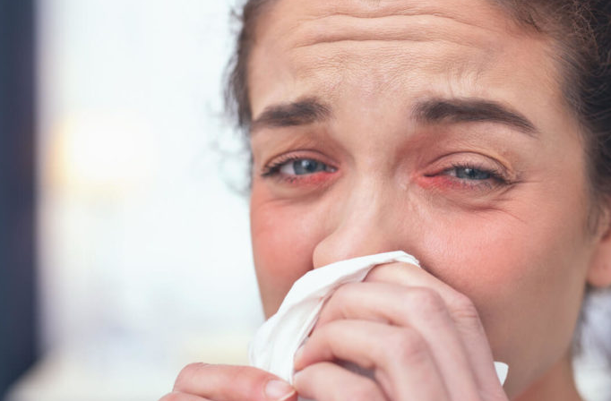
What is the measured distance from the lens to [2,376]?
3.19 m

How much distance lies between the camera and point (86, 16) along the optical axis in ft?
10.9

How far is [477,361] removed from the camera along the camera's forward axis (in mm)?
855

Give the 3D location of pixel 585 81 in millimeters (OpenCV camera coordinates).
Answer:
(381, -162, 1113)

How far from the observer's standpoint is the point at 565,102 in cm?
108

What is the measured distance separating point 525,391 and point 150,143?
2321 millimetres

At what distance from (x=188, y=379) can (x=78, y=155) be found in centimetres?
209

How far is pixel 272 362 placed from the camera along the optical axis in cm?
94

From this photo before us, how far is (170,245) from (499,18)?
238 centimetres

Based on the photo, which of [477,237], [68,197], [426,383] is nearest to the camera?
[426,383]

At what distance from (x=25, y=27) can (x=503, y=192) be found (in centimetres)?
268

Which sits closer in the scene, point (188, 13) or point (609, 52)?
point (609, 52)

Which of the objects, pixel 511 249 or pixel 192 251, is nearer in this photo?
pixel 511 249

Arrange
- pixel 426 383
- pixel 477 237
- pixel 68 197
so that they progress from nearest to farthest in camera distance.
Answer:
pixel 426 383, pixel 477 237, pixel 68 197

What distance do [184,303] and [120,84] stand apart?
3.07 feet

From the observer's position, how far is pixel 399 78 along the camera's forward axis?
1.01m

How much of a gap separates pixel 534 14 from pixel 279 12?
0.36 metres

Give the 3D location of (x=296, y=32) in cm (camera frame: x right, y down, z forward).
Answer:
(-1, -23, 112)

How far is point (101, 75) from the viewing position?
3.31 meters

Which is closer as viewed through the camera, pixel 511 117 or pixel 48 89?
pixel 511 117

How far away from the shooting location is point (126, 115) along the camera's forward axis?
3275 mm

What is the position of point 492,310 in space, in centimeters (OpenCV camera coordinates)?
(23, 14, 101)

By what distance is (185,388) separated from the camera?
3.05ft
